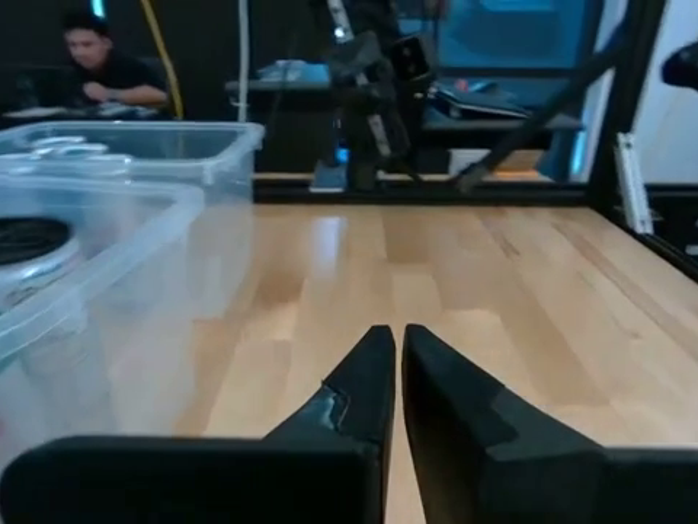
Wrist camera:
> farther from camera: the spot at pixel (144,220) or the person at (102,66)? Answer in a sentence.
Of the spot at pixel (144,220) and the person at (102,66), the more remote from the camera is the person at (102,66).
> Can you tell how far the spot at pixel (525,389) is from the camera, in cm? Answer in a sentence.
The spot at pixel (525,389) has a depth from the camera of 34.8cm.
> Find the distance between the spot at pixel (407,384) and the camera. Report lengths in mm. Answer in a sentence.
Looking through the camera, the spot at pixel (407,384) is about 93mm away.
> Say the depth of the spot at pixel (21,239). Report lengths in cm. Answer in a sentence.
Seen from the camera, the spot at pixel (21,239) lies at a depth of 20.1cm.
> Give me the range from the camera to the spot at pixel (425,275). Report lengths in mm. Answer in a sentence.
The estimated depth of the spot at pixel (425,275) from the camera is 509mm.
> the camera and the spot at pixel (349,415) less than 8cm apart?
yes
